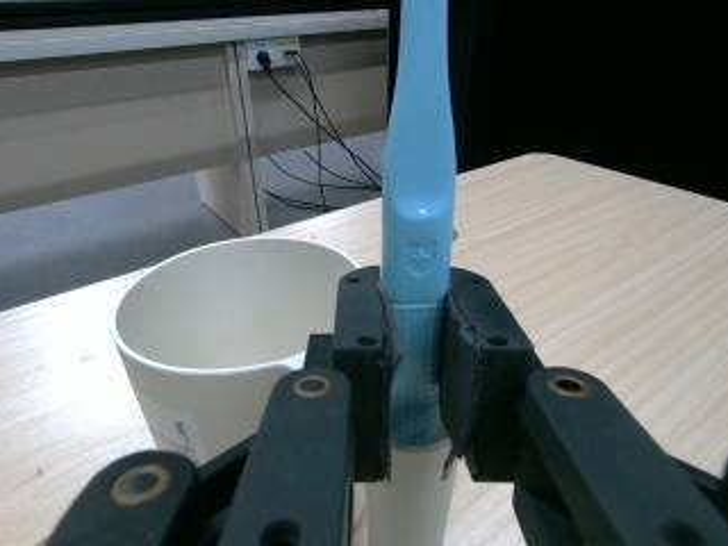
Query: checking depth order, the spot at pixel x=155, y=171 or the spot at pixel x=287, y=280 nearer the camera?
Result: spot at pixel x=287, y=280
Query: Depth to the spot at pixel x=319, y=176, please. (Unit: metres)
Result: 2.00
Query: How far is the spot at pixel x=155, y=171 located from the spot at pixel x=153, y=51, in metres?
Result: 0.31
Query: Between the spot at pixel x=144, y=217 and the spot at pixel x=362, y=103, what's the distance, in metres?
Result: 0.99
Query: Estimate the distance from the camera to the spot at pixel x=362, y=103. (Unit: metres)
Result: 1.63
Query: How far from the camera would you say the spot at pixel x=144, y=217 is, in metres?
Result: 1.96
